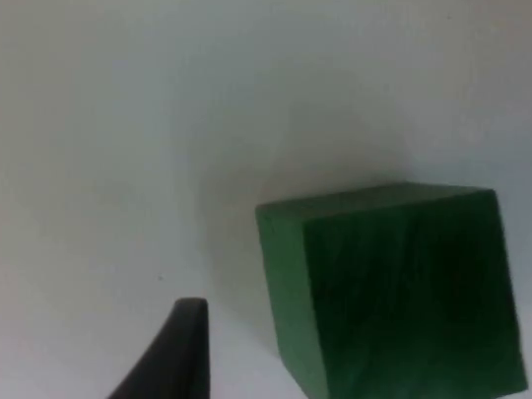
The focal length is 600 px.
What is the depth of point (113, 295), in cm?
17.8
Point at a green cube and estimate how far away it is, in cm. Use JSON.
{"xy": [395, 292], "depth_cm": 14.0}
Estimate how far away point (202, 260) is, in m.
0.18
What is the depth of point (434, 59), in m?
0.19
